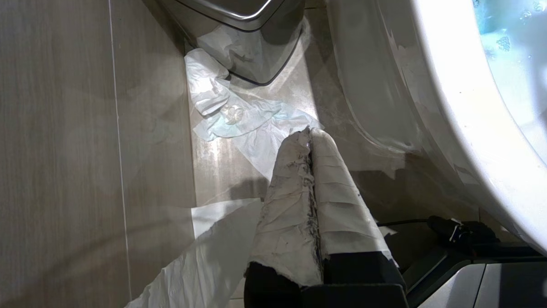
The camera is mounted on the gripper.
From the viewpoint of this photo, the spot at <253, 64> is 55.4 centimeters away.
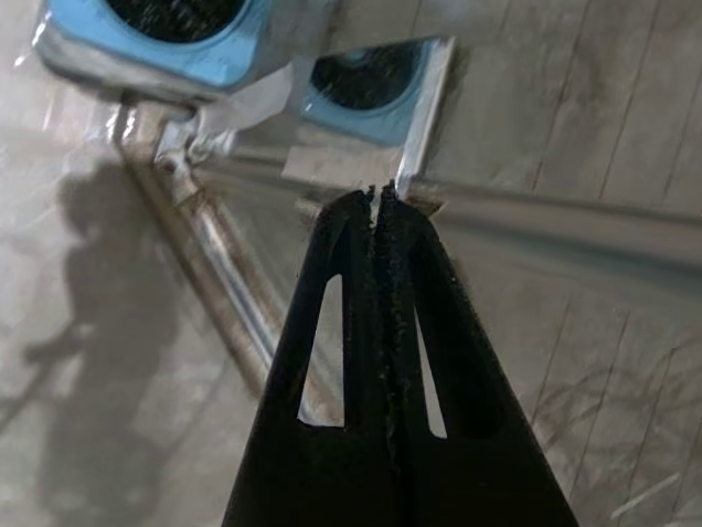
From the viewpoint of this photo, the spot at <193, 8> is 32.5 centimeters away.
